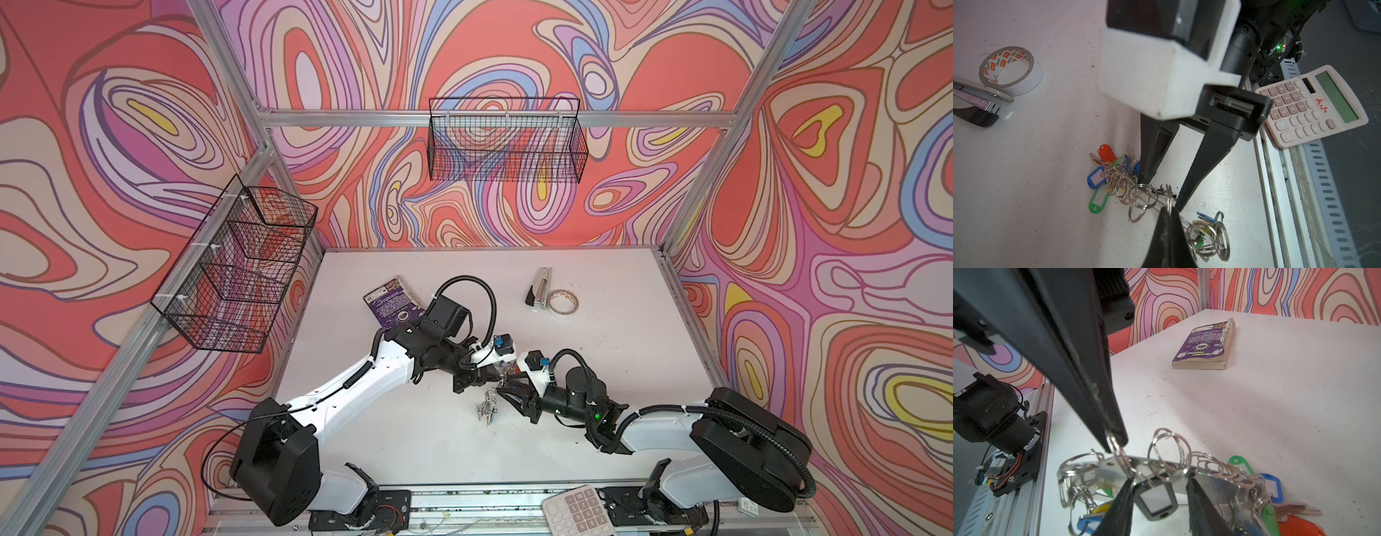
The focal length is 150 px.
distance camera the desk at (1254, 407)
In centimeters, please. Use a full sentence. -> Measured from the camera, the desk at (1254, 407) is 25.1 cm away.
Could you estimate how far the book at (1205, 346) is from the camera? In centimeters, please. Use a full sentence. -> Looking through the camera, the book at (1205, 346) is about 38.3 cm away.
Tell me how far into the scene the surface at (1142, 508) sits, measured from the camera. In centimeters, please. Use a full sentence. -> The distance between the lens and the surface at (1142, 508) is 8.7 cm.
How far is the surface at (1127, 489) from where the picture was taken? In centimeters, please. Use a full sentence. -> The range from the camera to the surface at (1127, 489) is 8.1 cm.
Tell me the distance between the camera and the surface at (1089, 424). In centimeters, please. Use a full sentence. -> Measured from the camera, the surface at (1089, 424) is 6.1 cm away.
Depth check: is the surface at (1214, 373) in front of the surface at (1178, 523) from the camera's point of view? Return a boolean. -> False
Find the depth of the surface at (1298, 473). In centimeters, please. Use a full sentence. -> The surface at (1298, 473) lies at roughly 17.3 cm from the camera.
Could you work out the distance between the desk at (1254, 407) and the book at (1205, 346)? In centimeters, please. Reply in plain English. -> Straight-line distance, the desk at (1254, 407) to the book at (1205, 346): 19.6 cm.
